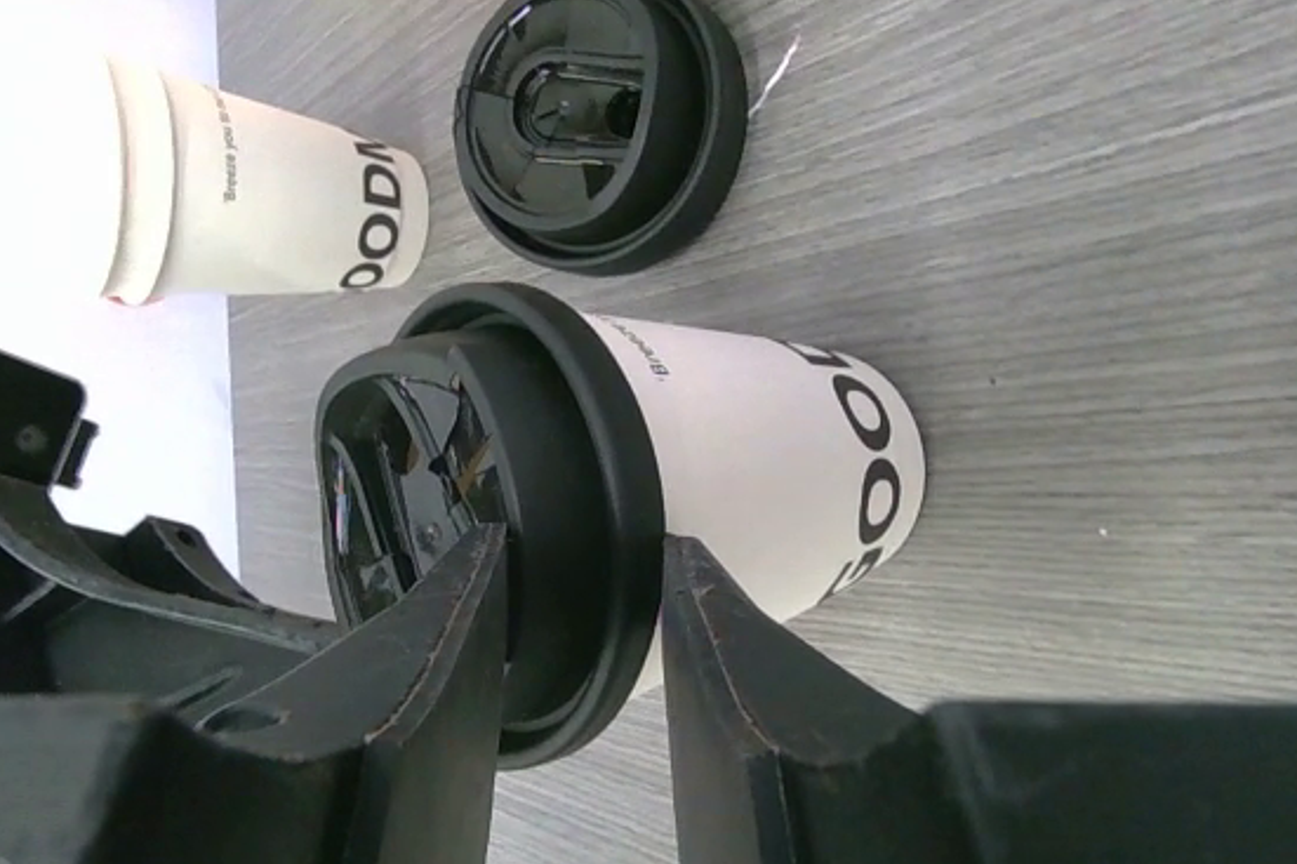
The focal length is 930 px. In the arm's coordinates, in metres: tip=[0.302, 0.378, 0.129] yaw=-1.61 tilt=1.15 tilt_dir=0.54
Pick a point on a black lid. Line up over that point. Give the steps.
Black lid: pixel (563, 399)
Going straight down, the gripper lands at: (584, 566)
Offset right in the picture: about 0.001 m
Offset up in the picture: about 0.026 m
Picture right, in the arm's axes = (cos(yaw), sin(yaw)) = (cos(-1.61), sin(-1.61)) = (-0.039, -0.999)
Picture up, in the arm's axes = (-sin(yaw), cos(yaw)) = (0.999, -0.039)
Move = offset right * picture right + offset up * picture up = 0.001 * (-0.039, -0.999) + 0.026 * (0.999, -0.039) = (0.026, -0.002) m
New position = tip + move = (0.302, 0.378) + (0.026, -0.002) = (0.328, 0.376) m
Distance to move = sqrt(0.026^2 + (-0.002)^2) = 0.026 m
Lined up before moving (within 0.02 m)? 0.026 >= 0.02, so no
